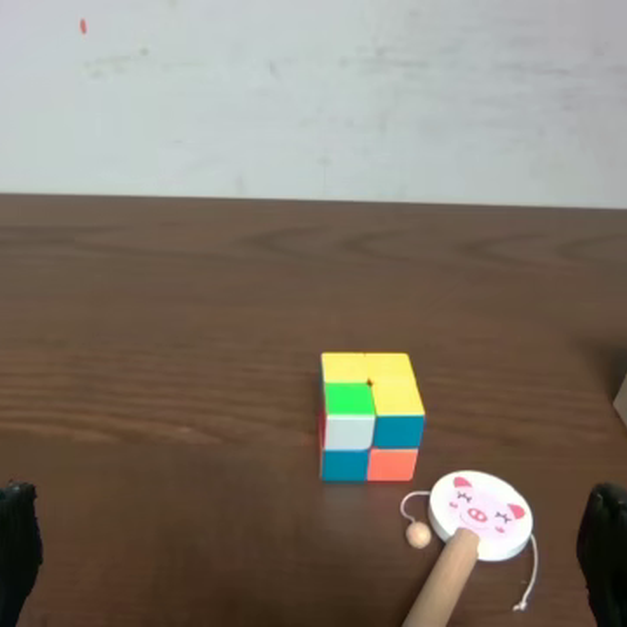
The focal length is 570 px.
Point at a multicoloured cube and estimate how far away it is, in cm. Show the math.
Pixel: (373, 415)
Opposite edges: (371, 354), (371, 479)
Size in the image = 479 - 354 = 125 px
Actual size ~ 6.7 cm
Distance = focal length * actual size / size in the image = 570 * 6.7 / 125 = 30.6 cm
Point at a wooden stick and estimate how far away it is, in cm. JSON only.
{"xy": [439, 594], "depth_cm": 24.2}
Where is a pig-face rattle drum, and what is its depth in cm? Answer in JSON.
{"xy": [481, 516], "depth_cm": 27.7}
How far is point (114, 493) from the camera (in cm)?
29.5
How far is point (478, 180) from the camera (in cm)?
60.5
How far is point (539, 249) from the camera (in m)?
0.54
